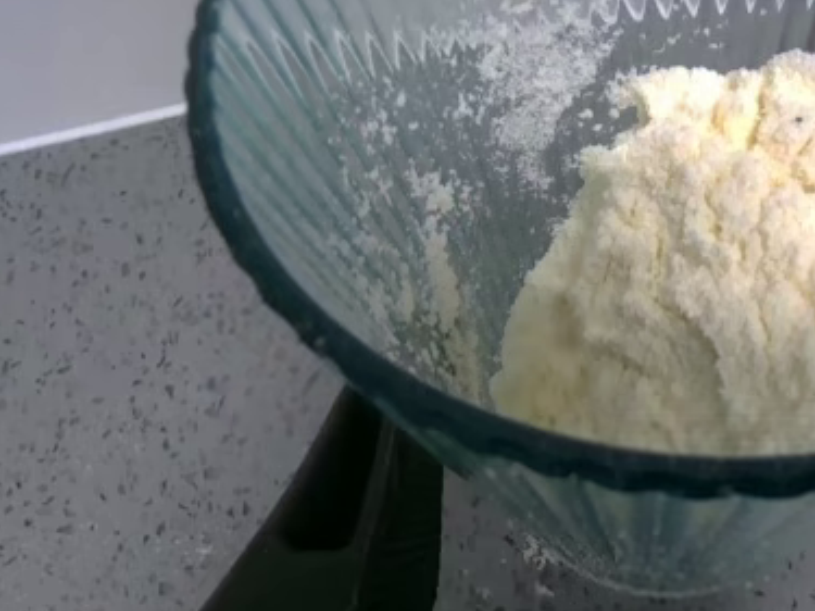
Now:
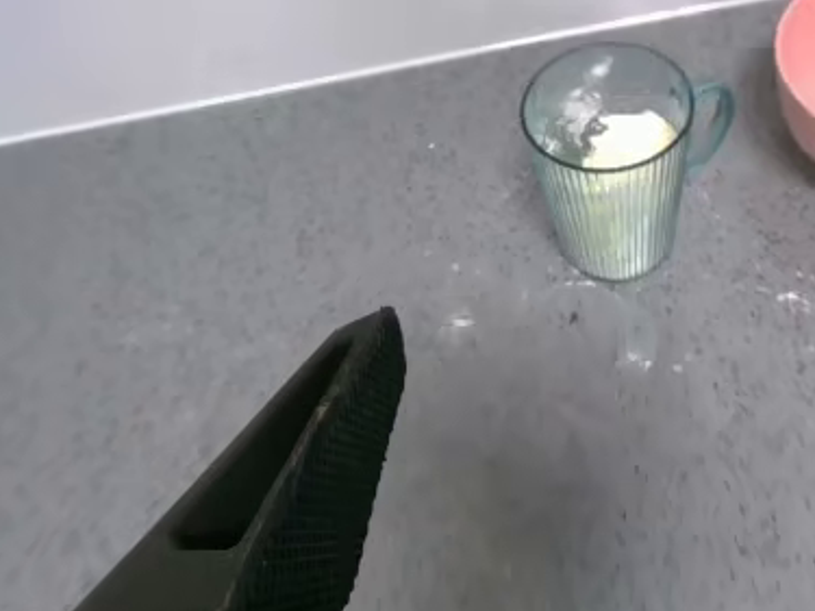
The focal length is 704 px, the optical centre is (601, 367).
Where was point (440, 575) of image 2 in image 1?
out of view
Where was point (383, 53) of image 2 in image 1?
[118, 93]
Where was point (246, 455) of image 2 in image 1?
on the gripper
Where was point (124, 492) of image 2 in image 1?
out of view
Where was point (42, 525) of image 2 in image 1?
out of view
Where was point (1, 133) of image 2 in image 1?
out of view
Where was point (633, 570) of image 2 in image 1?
out of view
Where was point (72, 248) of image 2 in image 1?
out of view
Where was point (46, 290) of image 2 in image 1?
out of view
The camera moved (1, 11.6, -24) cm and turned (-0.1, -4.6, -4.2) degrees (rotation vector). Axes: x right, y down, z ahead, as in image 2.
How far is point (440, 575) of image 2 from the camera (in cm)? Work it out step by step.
In image 1: out of view, so can't triangulate
Depth ≈ 35.7 cm
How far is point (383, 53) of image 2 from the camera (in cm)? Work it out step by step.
In image 1: (118, 93)
Lens distortion: small
Without the rotation = (118, 93) rotated by (0.1, 4.6, 4.2) degrees = (217, 74)
Shift in x = 217 - 383 = -166 px
Pixels from centre = 217 - 601 = -384 px
Depth = (focal length × move right - pixels from centre × move ahead) / shift = (704 × 1 - (-384) × (-24)) / (-166) = (704 - 9216) / (-166) = -8512 / (-166) = 51.3 cm
